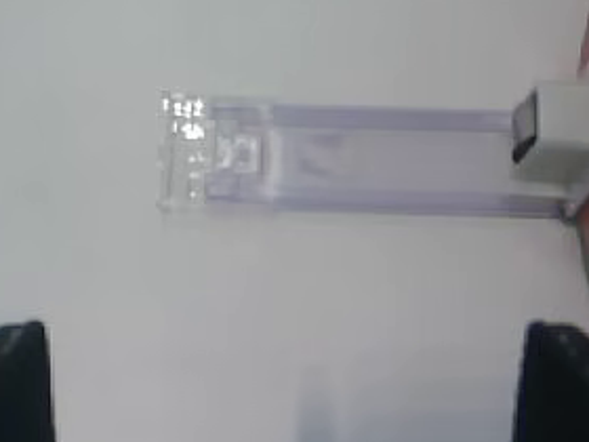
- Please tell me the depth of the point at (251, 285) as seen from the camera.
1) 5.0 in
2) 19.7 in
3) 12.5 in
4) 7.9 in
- 3
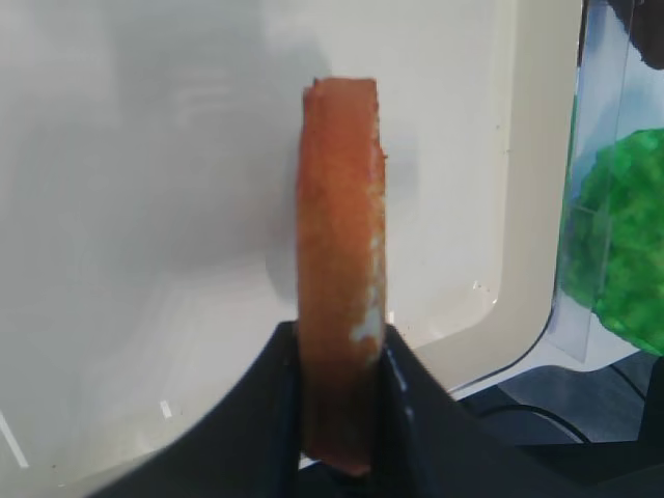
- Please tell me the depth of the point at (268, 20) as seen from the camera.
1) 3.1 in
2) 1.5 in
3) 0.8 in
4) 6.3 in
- 4
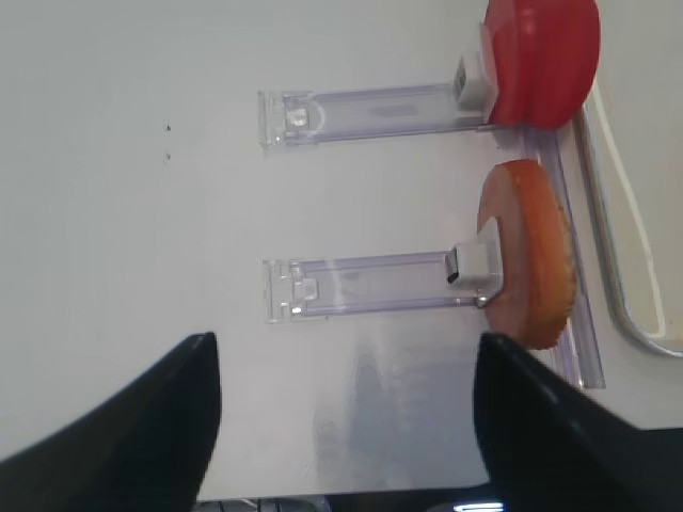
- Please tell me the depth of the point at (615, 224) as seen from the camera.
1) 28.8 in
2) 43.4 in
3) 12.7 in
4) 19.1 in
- 3
